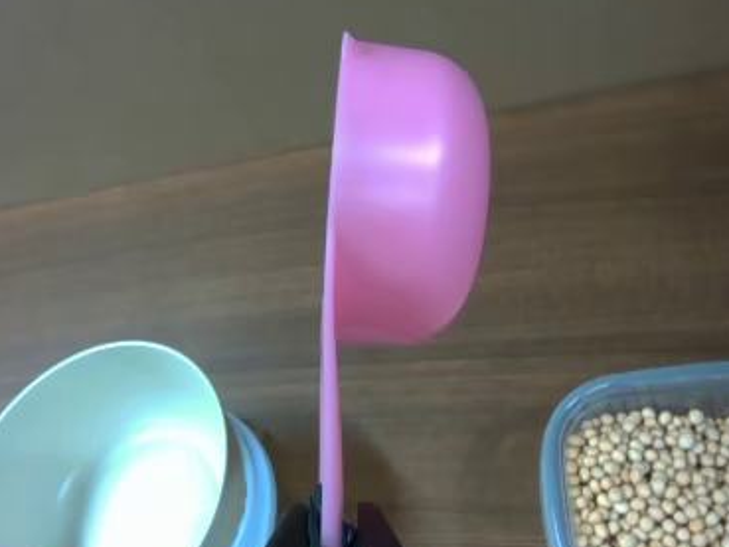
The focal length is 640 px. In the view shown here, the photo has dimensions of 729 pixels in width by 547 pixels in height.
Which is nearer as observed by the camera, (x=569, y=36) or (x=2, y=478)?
(x=2, y=478)

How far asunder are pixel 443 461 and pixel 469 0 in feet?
1.066

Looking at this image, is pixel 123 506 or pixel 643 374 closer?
pixel 643 374

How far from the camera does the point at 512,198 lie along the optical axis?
49.3 centimetres

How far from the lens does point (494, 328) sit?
43.2 centimetres

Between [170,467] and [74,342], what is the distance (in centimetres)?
20.2

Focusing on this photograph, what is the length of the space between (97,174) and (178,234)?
129 mm

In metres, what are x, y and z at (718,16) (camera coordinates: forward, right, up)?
(0.478, 0.254, 0.185)

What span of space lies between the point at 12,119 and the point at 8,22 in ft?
0.354

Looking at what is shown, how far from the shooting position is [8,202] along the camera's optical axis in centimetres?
67.4

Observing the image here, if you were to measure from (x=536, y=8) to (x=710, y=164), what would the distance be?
166 millimetres

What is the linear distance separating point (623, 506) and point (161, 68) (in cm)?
46.6

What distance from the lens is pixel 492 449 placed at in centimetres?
38.4

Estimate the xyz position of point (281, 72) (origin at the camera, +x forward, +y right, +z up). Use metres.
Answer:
(0.529, -0.069, 0.165)

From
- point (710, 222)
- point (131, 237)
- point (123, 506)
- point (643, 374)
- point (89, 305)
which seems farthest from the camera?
point (131, 237)

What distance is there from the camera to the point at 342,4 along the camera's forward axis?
48.1 cm

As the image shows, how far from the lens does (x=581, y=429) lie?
312 millimetres

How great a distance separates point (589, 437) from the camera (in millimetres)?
309

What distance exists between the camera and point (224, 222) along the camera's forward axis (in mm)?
571

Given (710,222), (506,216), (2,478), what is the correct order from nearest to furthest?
(2,478), (710,222), (506,216)

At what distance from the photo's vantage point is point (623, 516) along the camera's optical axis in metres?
0.287

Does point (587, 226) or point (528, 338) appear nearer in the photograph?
point (528, 338)

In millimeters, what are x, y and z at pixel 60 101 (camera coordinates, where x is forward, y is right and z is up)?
(562, -271, 153)
